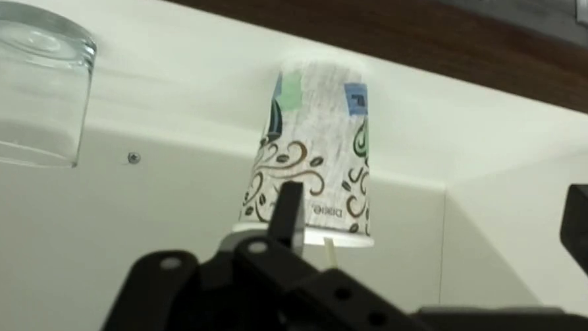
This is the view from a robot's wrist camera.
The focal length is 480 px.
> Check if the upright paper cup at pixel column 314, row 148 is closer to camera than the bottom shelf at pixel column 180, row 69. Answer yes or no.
Yes
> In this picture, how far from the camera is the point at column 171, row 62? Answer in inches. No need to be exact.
14 in
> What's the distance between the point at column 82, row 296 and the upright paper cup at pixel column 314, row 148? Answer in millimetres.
341 mm
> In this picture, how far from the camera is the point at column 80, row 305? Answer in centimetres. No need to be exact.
51 cm
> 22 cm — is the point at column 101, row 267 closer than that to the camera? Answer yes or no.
No
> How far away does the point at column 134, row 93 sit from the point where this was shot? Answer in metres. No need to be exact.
0.43 m
